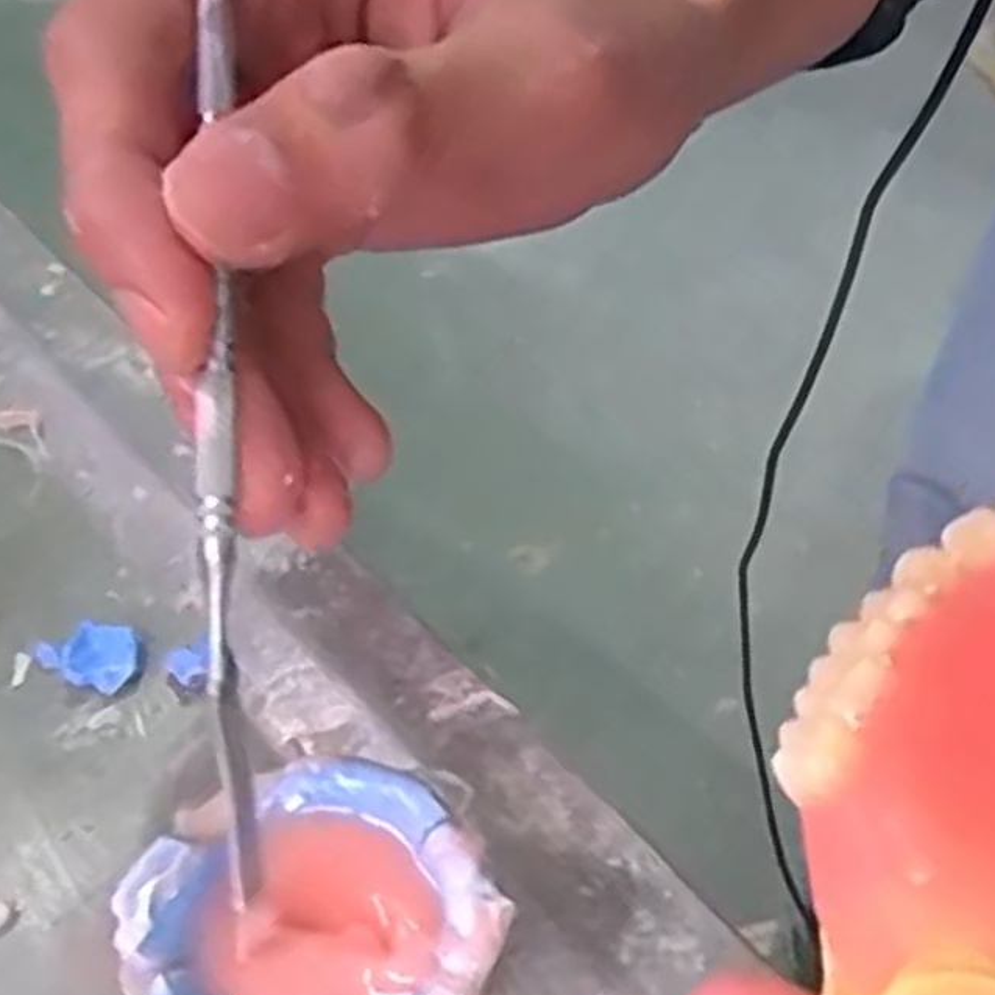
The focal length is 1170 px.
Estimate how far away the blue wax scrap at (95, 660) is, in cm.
21.9
